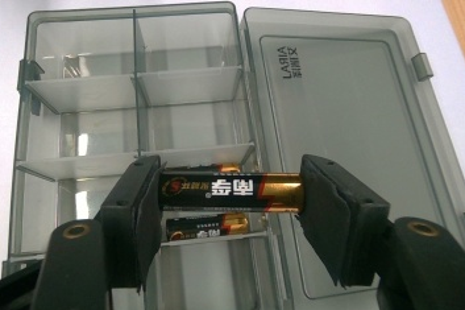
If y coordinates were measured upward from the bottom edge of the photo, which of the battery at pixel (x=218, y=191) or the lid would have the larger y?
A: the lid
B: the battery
A
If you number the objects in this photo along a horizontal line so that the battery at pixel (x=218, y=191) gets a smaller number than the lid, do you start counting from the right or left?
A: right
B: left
B
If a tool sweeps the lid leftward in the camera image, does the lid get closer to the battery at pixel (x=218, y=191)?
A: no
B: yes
B
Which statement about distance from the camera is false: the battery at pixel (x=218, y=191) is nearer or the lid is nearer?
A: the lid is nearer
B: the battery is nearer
A
